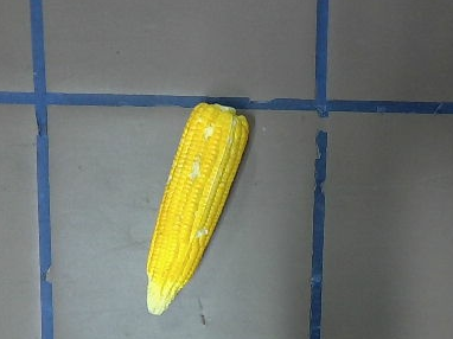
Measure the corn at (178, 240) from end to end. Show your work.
Real size: about 18.6 cm
Opposite edges: (153, 313), (225, 106)
Size in pixels = sqrt((225 - 153)^2 + (313 - 106)^2) = 219 px
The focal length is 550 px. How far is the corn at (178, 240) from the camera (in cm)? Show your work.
Distance = focal length * real size / size in pixels = 550 * 18.6 / 219 = 46.7 cm
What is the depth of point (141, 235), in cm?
48.7
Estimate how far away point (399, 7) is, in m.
0.47
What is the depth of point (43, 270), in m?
0.48
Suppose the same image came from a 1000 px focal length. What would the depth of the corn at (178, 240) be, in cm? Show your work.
Distance = focal length * real size / size in pixels = 1000 * 18.6 / 219 = 84.9 cm
